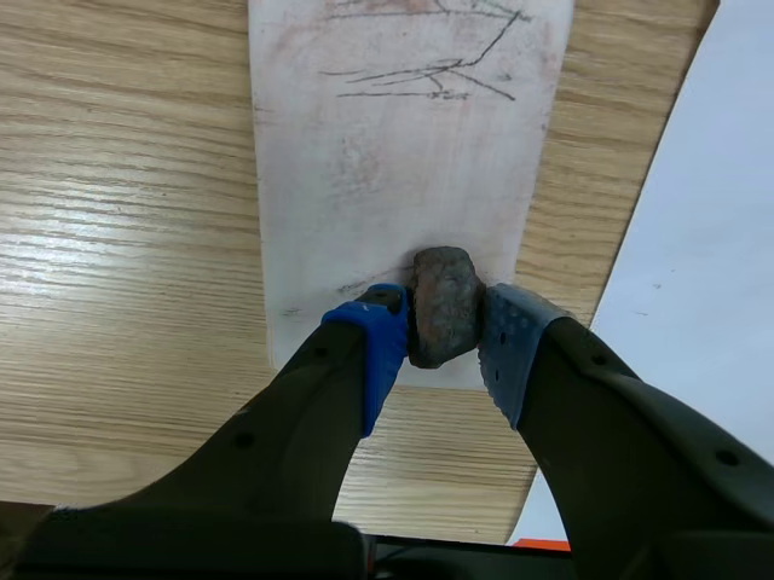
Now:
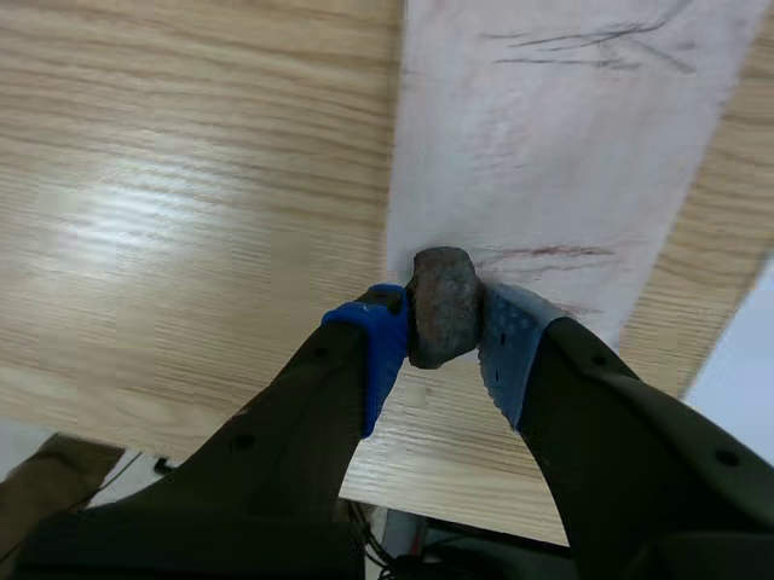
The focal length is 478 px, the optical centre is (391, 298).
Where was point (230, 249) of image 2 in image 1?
[114, 287]
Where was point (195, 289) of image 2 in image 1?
[83, 330]
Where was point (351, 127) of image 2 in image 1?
[218, 161]
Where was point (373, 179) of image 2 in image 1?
[246, 209]
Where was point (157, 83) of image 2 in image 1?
[16, 126]
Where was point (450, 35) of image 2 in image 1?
[293, 73]
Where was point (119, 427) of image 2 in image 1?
[16, 482]
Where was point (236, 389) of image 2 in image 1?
[140, 429]
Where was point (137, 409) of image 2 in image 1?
[35, 460]
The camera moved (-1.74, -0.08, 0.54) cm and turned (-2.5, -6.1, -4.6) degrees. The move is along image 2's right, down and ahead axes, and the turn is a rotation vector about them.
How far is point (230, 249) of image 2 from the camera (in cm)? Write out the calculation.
Same point in image 1: (114, 287)
Lens distortion: small
With the camera's turn undone = (114, 287) rotated by (2.5, 6.1, 4.6) degrees = (180, 248)
Parallax in x = 180 - 230 = -50 px
Pixels from centre = 180 - 391 = -211 px
Depth = (focal length × move right - pixels from centre × move ahead) / parallax = (478 × (-1.74) - (-211) × 0.54) / (-50) = (-831.72 - (-113.94)) / (-50) = -717.78 / (-50) = 14.4 cm
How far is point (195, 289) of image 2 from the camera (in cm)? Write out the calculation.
Same point in image 1: (83, 330)
Lens distortion: small
With the camera's turn undone = (83, 330) rotated by (2.5, 6.1, 4.6) degrees = (150, 286)
Parallax in x = 150 - 195 = -45 px
Pixels from centre = 150 - 391 = -241 px
Depth = (focal length × move right - pixels from centre × move ahead) / parallax = (478 × (-1.74) - (-241) × 0.54) / (-45) = (-831.72 - (-130.14)) / (-45) = -701.58 / (-45) = 15.6 cm
